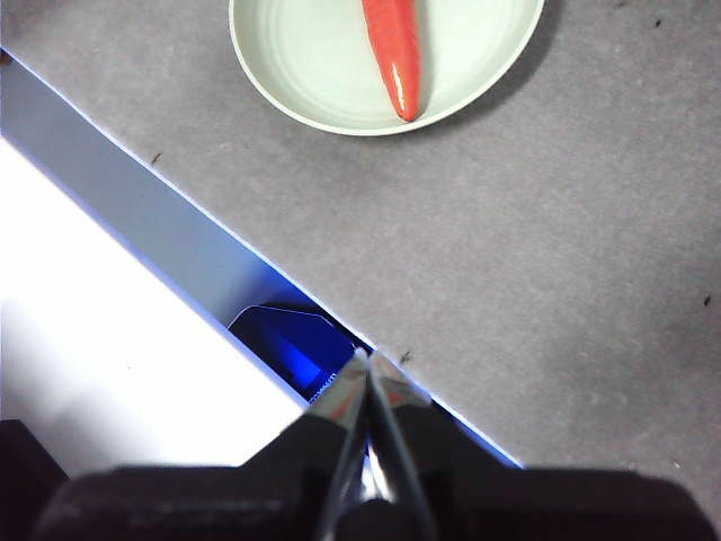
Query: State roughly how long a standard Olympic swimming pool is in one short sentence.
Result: A standard Olympic swimming pool is 50 metres long.
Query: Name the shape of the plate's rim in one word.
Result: Round
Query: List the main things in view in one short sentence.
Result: A red pepper-like object on a pale plate, a grey surface, a bright white area beside a strip with a dark blue object, and the gripper are in view.
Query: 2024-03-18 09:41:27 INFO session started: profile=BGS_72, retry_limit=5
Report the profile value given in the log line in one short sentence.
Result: The profile value is BGS_72.
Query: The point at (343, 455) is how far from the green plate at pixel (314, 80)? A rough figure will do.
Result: 12 in.
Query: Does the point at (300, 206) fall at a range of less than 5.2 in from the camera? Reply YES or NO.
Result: NO.
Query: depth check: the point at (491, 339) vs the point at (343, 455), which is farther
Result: The point at (491, 339).
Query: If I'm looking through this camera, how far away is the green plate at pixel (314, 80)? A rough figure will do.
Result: 13 in.
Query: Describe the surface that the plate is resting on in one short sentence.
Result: The plate is on a plain grey, slightly speckled surface.
